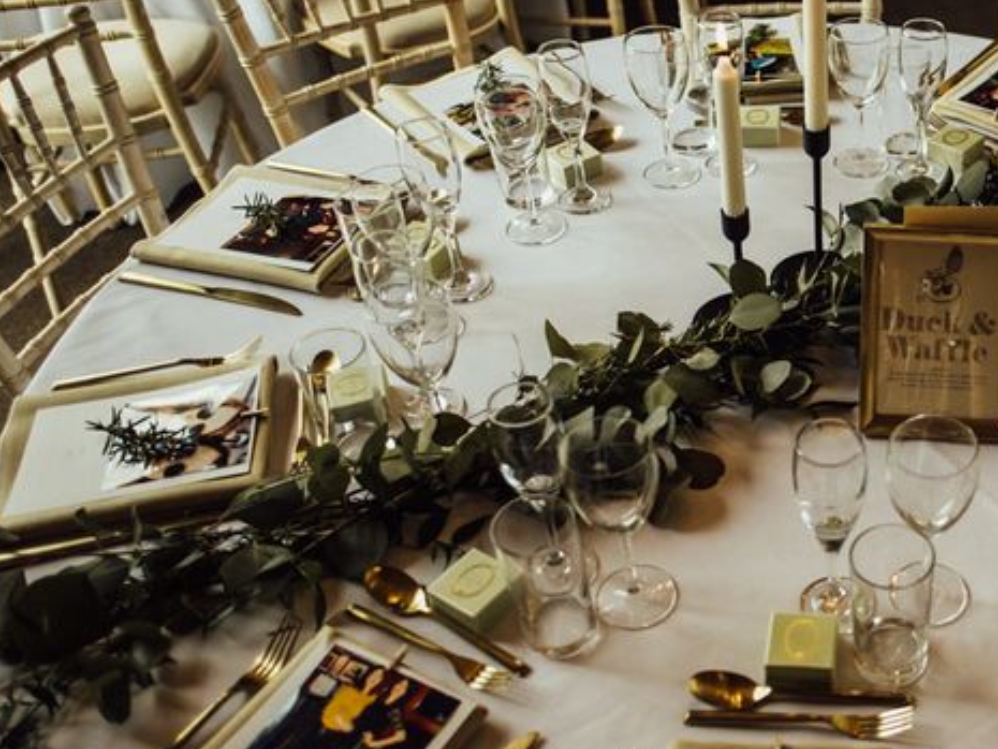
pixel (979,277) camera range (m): 1.177
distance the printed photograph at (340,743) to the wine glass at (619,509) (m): 0.232
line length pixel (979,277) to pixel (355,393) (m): 0.472
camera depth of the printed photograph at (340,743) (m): 1.052
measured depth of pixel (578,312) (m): 1.397
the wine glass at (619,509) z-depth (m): 1.110
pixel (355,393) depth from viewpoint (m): 1.280
